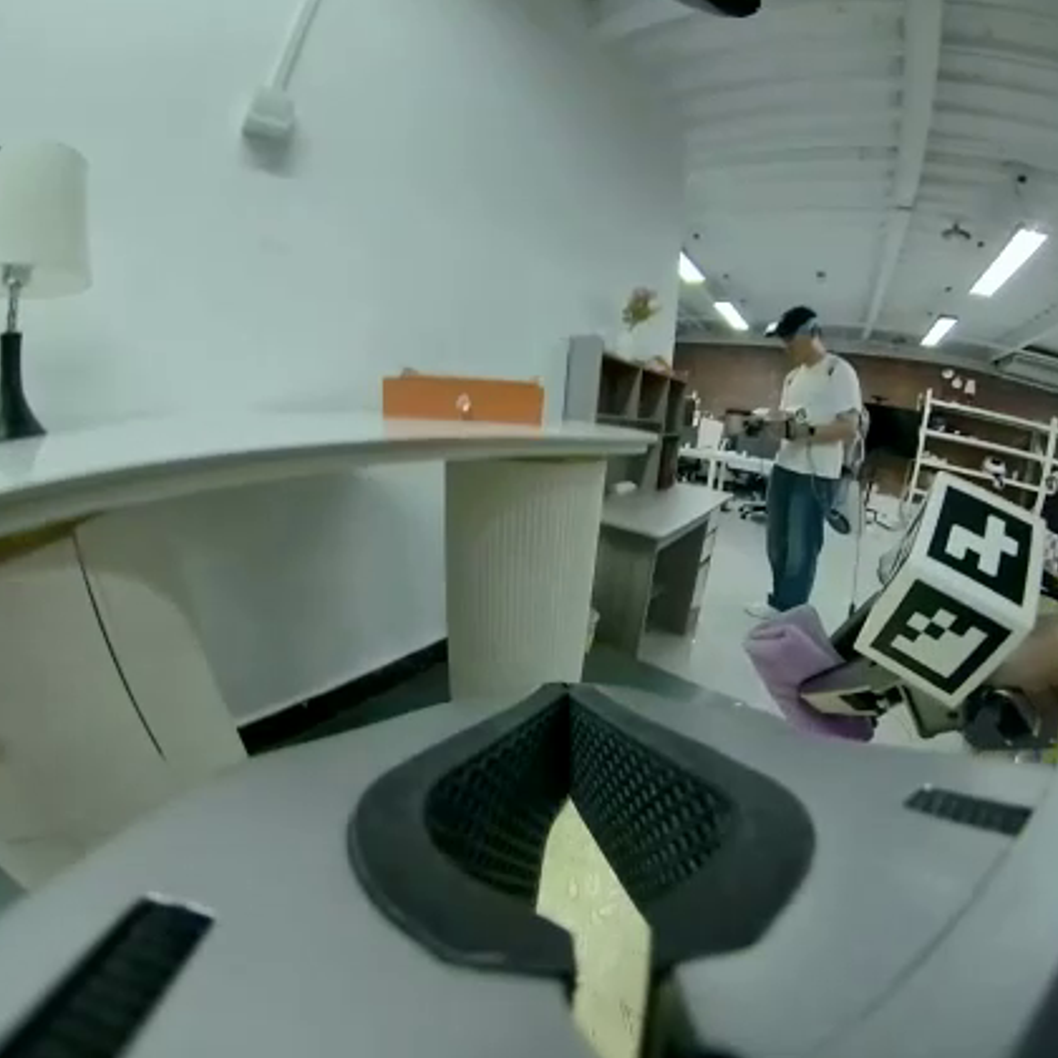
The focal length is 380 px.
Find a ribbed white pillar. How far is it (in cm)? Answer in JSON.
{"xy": [522, 522], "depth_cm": 56.9}
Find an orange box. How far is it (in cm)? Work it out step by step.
Position in the image: (414, 396)
Edge pixels: (383, 394), (541, 403)
Span in pixels = sqrt((541 - 383)^2 + (403 - 394)^2) = 158 px
Actual span: about 23.5 cm
Depth = focal length * actual span / span in pixels = 380 * 23.5 / 158 = 56.5 cm
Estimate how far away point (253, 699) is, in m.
0.649
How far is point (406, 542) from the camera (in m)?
0.931
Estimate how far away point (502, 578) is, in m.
0.594
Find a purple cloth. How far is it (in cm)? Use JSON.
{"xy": [789, 646], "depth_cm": 24.9}
